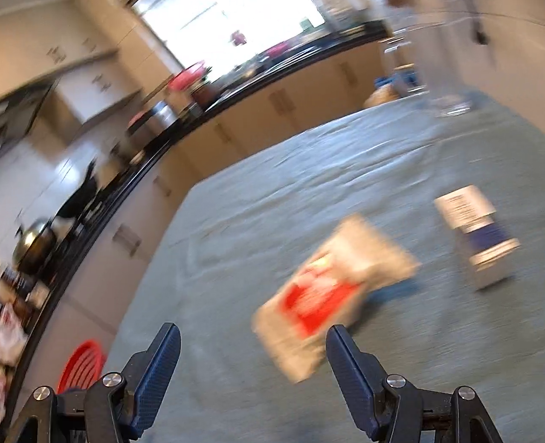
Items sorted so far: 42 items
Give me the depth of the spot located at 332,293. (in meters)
About 0.181 m
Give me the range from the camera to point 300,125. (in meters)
About 1.396 m
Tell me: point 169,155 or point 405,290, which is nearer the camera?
Point 405,290
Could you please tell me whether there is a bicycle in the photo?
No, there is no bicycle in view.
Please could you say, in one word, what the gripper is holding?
Nothing
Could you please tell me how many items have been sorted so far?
So far, 42 items have been sorted.
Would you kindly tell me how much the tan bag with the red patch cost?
I can't tell what the bag cost from the photo.
